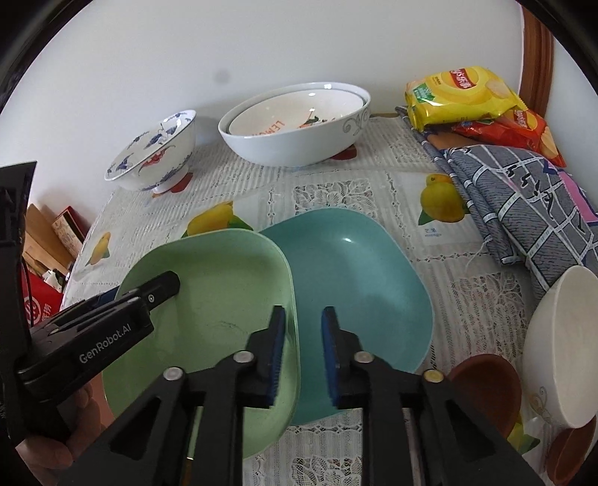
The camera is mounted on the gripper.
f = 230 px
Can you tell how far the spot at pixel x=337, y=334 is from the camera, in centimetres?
9.2 cm
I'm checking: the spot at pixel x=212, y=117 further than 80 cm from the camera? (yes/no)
no
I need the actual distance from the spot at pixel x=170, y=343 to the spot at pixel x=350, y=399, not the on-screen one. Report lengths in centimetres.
13.5 cm
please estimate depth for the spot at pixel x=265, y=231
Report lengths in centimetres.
17.8 cm
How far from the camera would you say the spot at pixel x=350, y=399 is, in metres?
0.063 m
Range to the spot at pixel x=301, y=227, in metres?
0.183 m
